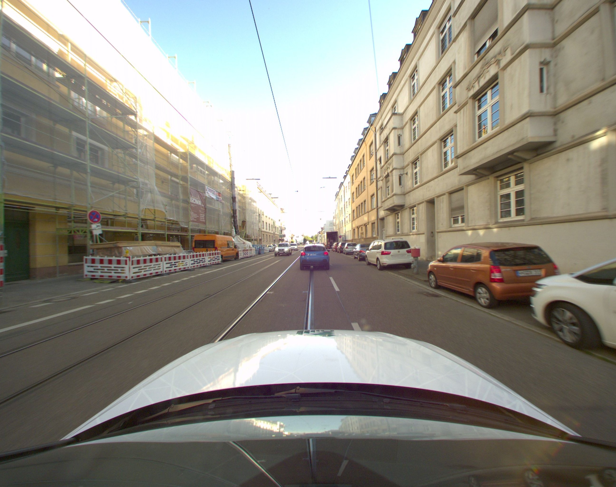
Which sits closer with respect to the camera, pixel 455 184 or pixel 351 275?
pixel 351 275

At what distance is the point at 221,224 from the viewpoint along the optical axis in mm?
26246

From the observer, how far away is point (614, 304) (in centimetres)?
291

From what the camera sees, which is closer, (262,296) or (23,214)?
(262,296)

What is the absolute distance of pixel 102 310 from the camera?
565cm

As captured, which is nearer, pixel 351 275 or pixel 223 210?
pixel 351 275

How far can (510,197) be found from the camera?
8.97 meters

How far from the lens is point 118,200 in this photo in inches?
579

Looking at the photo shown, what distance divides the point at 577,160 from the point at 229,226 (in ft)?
94.9

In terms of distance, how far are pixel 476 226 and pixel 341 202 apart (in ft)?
166

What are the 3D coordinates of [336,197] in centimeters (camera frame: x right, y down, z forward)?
(733, -1306, 6856)

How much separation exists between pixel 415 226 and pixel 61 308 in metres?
18.6

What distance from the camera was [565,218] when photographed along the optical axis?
687 cm

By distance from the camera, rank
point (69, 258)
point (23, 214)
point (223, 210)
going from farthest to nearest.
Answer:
point (223, 210) > point (69, 258) > point (23, 214)

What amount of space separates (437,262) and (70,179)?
1528 cm

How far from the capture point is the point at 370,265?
51.8 feet

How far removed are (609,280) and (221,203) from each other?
28080mm

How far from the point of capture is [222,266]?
1615 centimetres

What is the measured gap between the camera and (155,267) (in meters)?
12.6

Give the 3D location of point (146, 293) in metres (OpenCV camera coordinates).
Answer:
(-5.47, 1.68, 7.63)

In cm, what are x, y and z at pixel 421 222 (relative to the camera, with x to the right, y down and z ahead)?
(767, -137, 1612)

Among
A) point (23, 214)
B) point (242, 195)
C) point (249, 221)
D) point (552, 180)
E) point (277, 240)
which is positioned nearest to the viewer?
point (552, 180)

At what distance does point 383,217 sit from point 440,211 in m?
11.0
